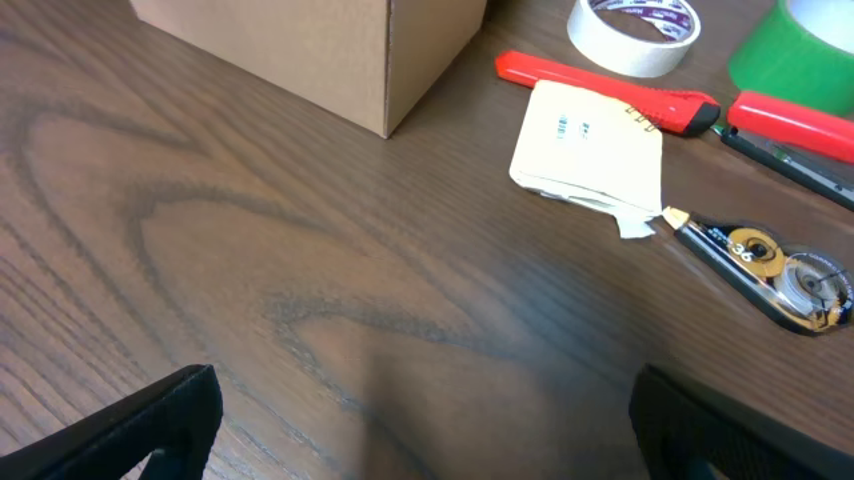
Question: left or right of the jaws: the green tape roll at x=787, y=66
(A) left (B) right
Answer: B

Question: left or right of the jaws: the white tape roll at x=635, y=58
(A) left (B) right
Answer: B

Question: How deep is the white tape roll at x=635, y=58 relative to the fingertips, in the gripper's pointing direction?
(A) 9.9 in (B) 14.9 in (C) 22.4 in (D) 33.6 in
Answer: A

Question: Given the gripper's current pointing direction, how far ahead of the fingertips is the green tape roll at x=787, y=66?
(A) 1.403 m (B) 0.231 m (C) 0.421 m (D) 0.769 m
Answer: B

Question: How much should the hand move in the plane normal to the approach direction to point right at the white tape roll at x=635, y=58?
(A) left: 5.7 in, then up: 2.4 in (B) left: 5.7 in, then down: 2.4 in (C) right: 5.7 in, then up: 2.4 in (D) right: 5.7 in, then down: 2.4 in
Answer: C

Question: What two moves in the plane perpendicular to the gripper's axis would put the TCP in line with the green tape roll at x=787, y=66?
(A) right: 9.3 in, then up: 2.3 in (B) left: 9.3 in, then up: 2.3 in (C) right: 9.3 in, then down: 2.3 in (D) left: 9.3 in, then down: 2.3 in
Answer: A

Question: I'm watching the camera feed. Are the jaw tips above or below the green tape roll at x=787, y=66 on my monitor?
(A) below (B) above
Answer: A

